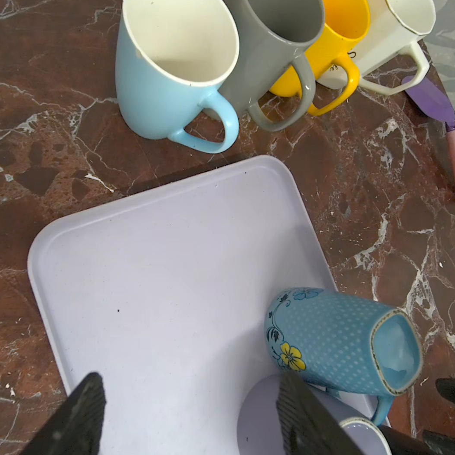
Prompt: To approach the blue mug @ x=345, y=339 from its side facing away from the gripper, should you come in from the left or right, in the camera's view?
Response: Right

Prompt: Which side of the blue mug would you tap to send it away from the middle of the picture, left or right?
Response: Left

